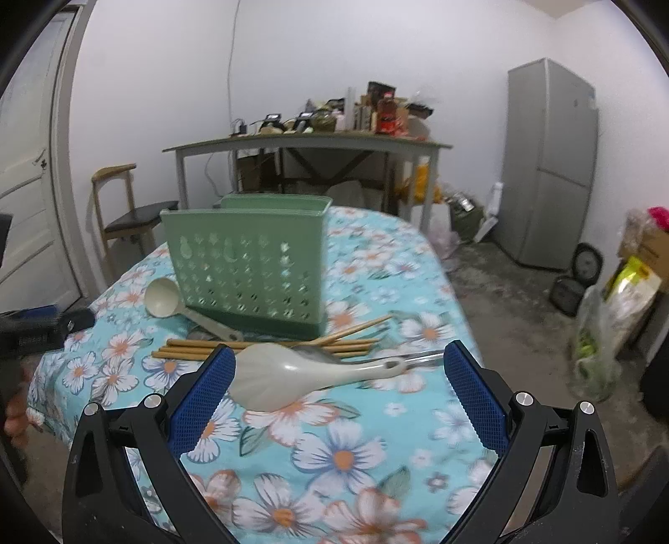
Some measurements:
the spot at pixel (149,308) distance from viewpoint = 27.8 centimeters
far object the wooden chair at (143,217) vs the flowered tablecloth at (356,435) = the wooden chair
the beige ladle at (167,301) camera depth = 28.7 centimeters
camera-to-white rice paddle at (292,374) distance = 21.8 centimeters
